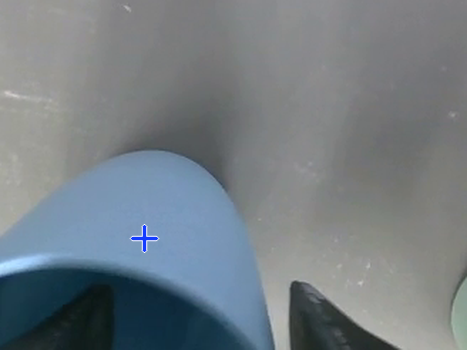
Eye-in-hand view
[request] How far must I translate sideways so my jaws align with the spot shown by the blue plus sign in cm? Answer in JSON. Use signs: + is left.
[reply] {"left_cm": 1.0}
